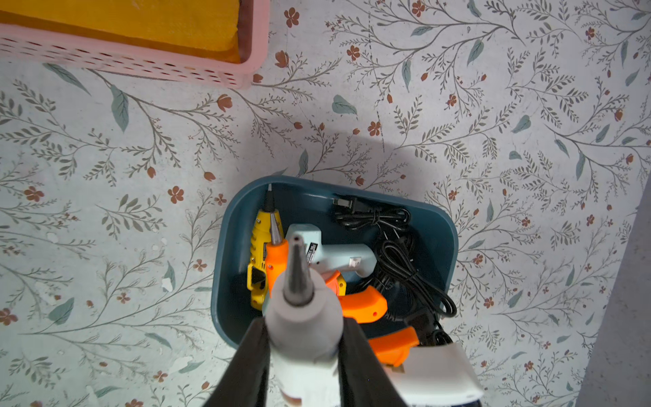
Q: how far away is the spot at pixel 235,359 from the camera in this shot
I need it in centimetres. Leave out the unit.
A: 6.9
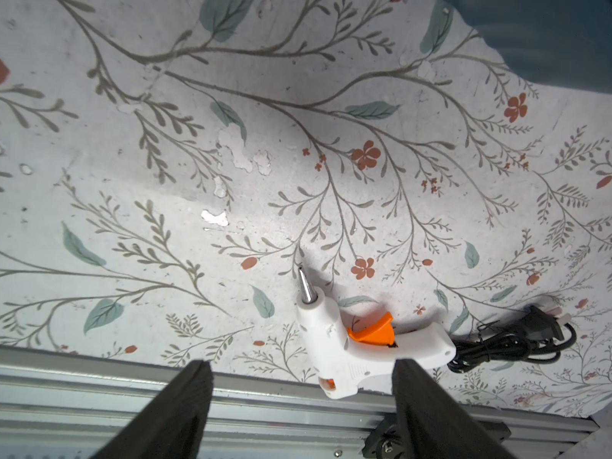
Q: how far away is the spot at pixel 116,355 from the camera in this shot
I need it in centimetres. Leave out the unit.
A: 18.4
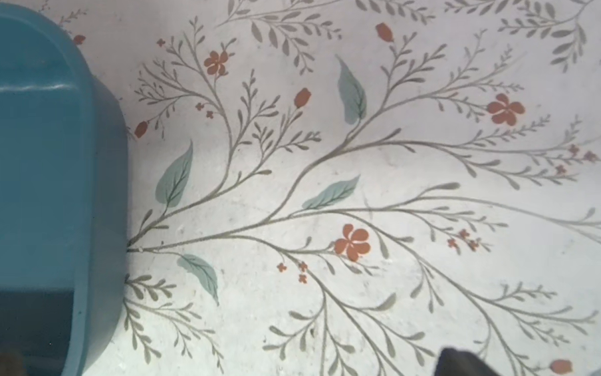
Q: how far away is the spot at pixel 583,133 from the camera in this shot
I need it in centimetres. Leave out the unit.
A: 22.2
